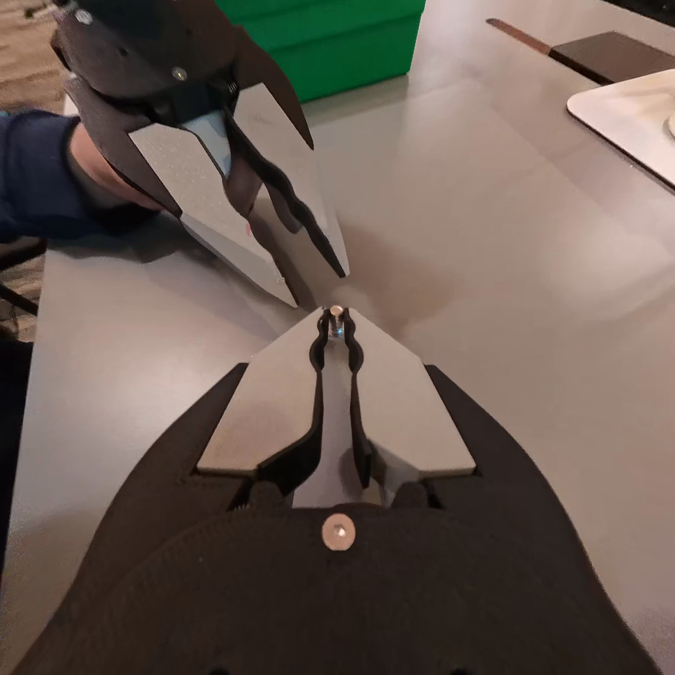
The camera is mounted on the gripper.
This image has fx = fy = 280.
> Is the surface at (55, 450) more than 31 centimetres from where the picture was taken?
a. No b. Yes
a.
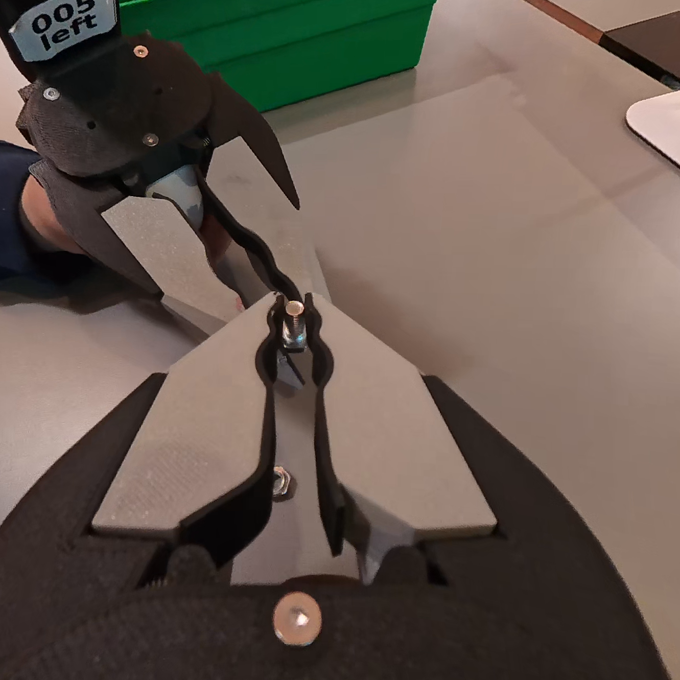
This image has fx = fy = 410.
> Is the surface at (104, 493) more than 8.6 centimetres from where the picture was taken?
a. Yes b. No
b.
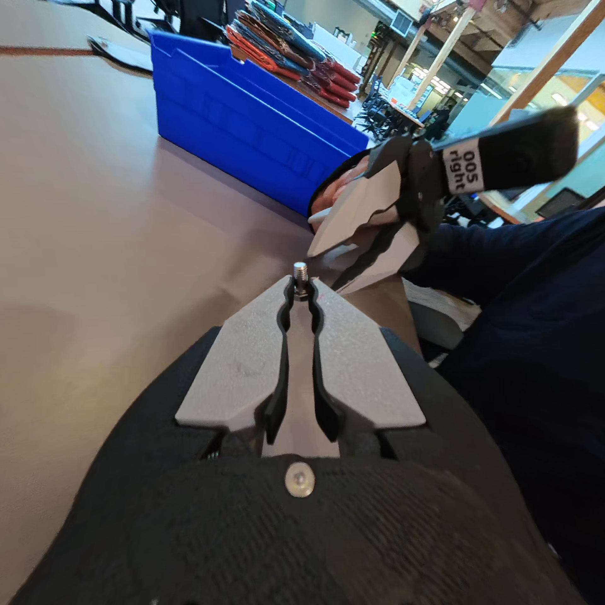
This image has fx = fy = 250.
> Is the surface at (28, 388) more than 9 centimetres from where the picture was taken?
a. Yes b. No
a.
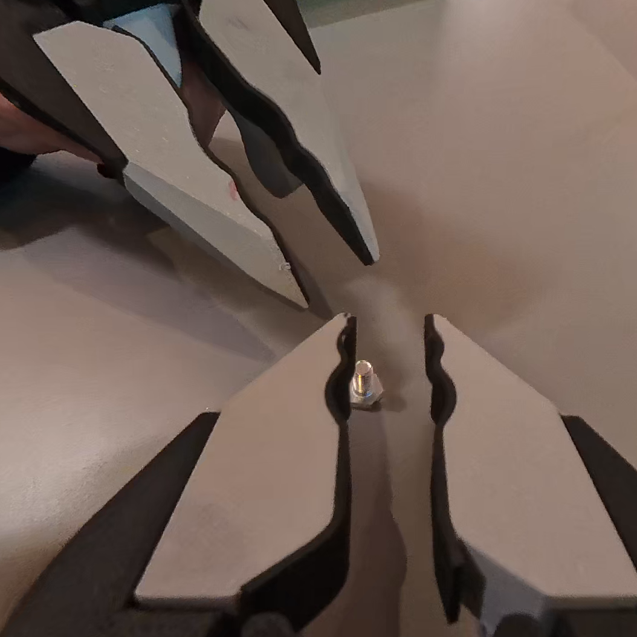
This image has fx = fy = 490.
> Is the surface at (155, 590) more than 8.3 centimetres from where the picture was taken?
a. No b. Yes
a.
